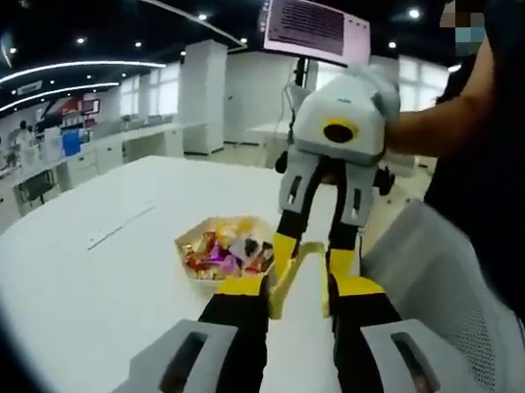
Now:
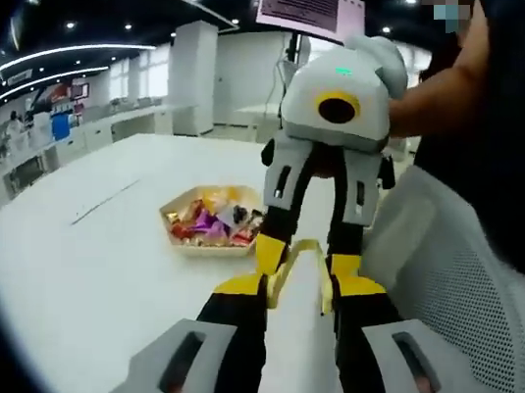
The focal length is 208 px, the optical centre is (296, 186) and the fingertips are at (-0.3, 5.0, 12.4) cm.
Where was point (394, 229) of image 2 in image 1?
[398, 261]
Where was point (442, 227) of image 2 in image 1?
[440, 261]
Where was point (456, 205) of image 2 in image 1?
[455, 240]
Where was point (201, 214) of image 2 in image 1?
[214, 246]
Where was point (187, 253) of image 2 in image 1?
[202, 285]
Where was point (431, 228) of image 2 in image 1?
[431, 262]
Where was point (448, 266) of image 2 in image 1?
[444, 297]
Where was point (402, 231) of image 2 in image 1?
[405, 262]
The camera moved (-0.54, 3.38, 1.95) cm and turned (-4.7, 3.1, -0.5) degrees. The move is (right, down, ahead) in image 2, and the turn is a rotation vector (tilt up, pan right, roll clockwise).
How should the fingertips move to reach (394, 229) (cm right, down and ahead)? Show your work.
In image 1: (398, 261)
Lens distortion: too large to triangulate
Depth by eye ~ 30.1 cm
Right of the camera ~ 15.8 cm
Down from the camera ~ 7.0 cm
From the fingertips = (right, down, depth) - fingertips = (15.8, 7.0, 30.1) - (-0.3, 5.0, 12.4) = (16.1, 2.0, 17.7) cm
Between the fingers? no
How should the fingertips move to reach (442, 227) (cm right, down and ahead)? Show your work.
In image 1: (440, 261)
Lens distortion: too large to triangulate
Depth by eye ~ 22.2 cm
Right of the camera ~ 19.4 cm
Down from the camera ~ 5.5 cm
From the fingertips = (right, down, depth) - fingertips = (19.4, 5.5, 22.2) - (-0.3, 5.0, 12.4) = (19.7, 0.5, 9.8) cm
Between the fingers? no
